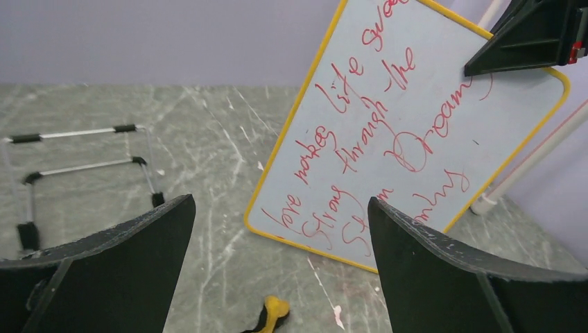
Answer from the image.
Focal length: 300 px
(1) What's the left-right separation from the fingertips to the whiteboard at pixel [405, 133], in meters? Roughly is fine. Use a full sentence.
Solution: To line the gripper up with the whiteboard at pixel [405, 133], it needs to move 0.14 meters right.
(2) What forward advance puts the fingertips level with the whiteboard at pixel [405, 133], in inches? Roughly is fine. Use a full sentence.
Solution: Along where the gripper points, the separation between its tips and the whiteboard at pixel [405, 133] is 7 inches.
